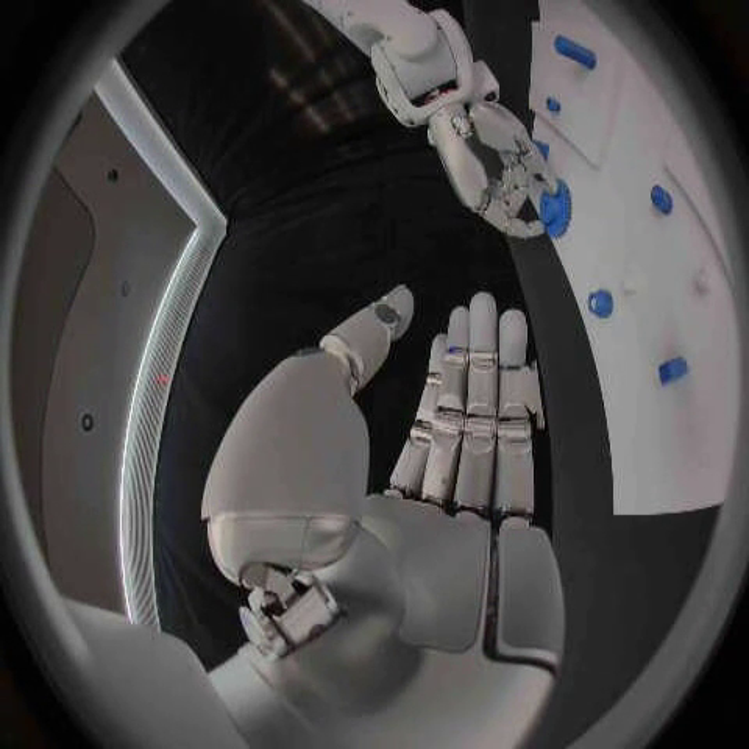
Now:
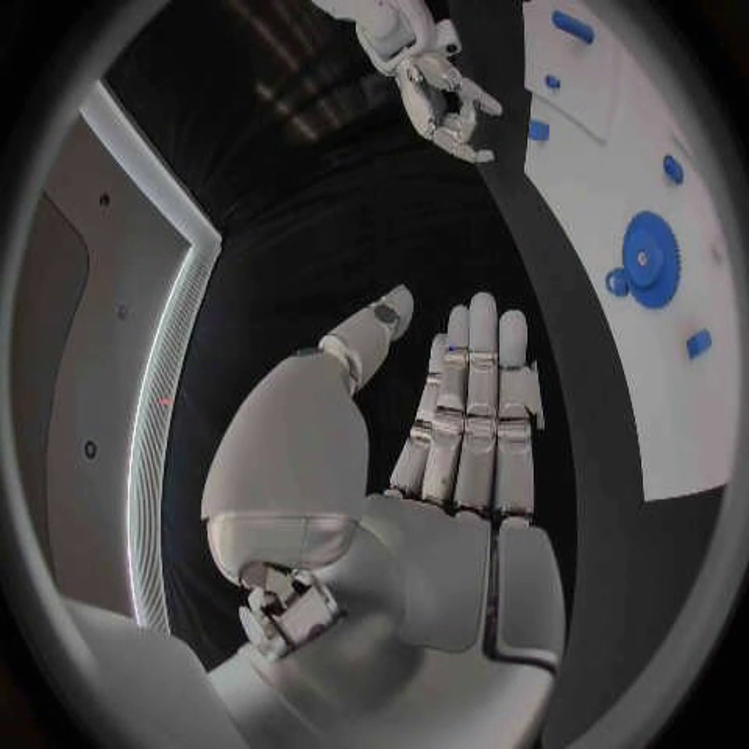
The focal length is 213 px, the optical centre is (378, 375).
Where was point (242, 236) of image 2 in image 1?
[248, 222]
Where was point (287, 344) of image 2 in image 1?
[288, 334]
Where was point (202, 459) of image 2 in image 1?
[198, 439]
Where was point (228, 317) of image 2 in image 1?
[230, 302]
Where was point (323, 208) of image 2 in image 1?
[329, 201]
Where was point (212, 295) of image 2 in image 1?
[216, 279]
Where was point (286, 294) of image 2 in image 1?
[288, 283]
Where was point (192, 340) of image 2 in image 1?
[194, 322]
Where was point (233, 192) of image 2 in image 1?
[241, 178]
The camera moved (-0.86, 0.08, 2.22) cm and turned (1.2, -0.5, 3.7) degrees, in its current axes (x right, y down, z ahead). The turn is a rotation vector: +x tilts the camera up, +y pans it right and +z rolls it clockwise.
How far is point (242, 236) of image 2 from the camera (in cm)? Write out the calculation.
Same point in image 1: (248, 222)
Lens distortion: too large to triangulate
Depth ≈ 124.5 cm
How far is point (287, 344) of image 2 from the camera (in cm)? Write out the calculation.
Same point in image 1: (288, 334)
Lens distortion: small
Without the rotation = (288, 334) rotated by (-1.2, 0.5, -3.7) degrees = (288, 345)
Shift in x = 288 - 287 = 1 px, too small to triangulate
Depth ≈ 75.7 cm
